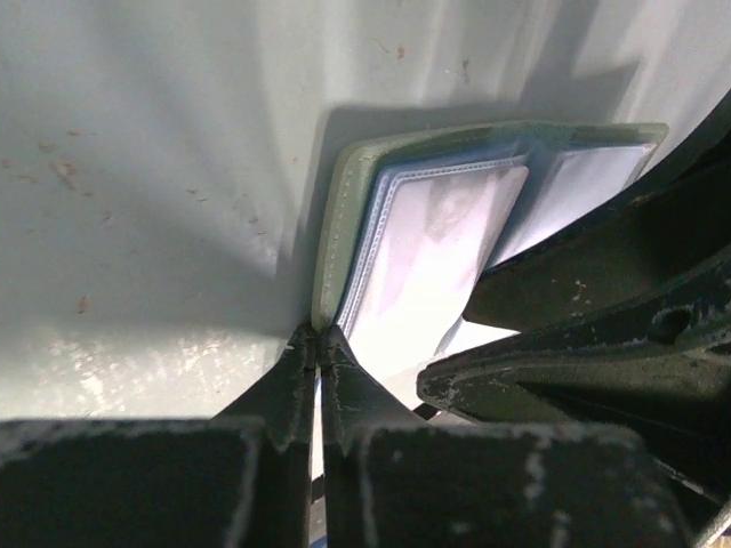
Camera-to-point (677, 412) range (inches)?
4.8
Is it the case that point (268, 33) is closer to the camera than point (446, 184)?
Yes
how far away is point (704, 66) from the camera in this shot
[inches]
9.6
